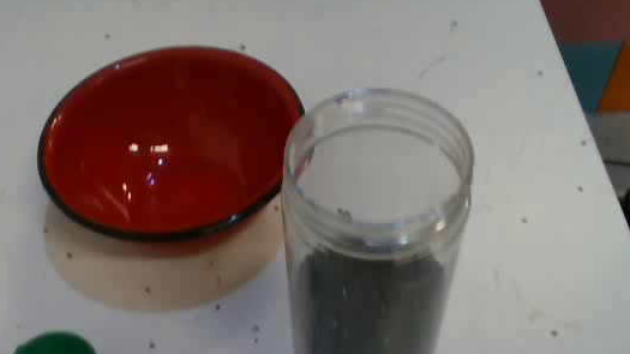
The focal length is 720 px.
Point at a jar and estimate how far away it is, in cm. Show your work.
Position in the image: (378, 274)
Edges: (287, 265), (452, 276)
Size in pixels = sqrt((452 - 287)**2 + (276 - 265)**2) = 165 px
True size ~ 5.8 cm
Depth = focal length * true size / size in pixels = 720 * 5.8 / 165 = 25.3 cm
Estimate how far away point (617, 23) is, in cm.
109.2
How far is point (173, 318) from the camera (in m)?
0.414
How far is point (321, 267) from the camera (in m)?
0.239
